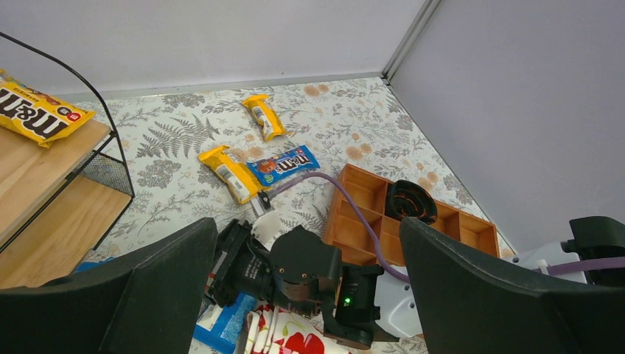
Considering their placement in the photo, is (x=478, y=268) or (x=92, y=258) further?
(x=92, y=258)

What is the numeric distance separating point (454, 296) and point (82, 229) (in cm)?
50.3

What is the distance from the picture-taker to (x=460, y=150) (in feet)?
2.770

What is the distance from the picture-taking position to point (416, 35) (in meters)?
0.859

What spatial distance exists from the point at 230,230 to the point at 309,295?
141 millimetres

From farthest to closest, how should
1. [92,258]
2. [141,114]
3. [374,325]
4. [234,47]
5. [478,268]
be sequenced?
[234,47], [141,114], [92,258], [374,325], [478,268]

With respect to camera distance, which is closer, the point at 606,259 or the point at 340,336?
the point at 606,259

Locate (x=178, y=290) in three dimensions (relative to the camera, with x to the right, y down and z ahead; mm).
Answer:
(-45, 37, 105)

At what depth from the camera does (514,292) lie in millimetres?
65

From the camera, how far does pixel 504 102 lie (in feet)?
2.375

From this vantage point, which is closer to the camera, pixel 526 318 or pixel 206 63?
pixel 526 318

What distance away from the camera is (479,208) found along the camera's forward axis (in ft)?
2.467

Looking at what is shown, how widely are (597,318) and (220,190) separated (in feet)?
1.805

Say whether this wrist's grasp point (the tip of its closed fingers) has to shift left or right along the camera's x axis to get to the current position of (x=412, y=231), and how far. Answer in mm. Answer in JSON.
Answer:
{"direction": "right", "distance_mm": 43}

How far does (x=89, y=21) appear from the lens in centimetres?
49.6

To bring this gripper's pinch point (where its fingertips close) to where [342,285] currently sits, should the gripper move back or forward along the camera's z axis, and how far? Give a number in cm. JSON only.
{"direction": "forward", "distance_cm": 20.8}

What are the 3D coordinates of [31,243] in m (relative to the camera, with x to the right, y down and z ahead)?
(-0.369, 0.082, 0.409)

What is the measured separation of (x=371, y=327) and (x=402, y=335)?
0.032 m

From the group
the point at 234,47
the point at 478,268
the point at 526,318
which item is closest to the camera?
the point at 526,318

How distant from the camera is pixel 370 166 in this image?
0.711m

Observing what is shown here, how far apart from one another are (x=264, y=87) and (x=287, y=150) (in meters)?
0.189

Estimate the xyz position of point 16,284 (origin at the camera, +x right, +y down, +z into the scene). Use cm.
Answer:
(-36.1, 12.6, 38.1)

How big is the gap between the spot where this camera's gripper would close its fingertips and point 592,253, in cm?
22.6

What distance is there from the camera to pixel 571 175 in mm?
647

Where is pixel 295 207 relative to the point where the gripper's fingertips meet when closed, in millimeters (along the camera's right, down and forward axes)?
(-31, 31, 440)

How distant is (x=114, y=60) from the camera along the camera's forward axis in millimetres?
566

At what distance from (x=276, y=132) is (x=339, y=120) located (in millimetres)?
189
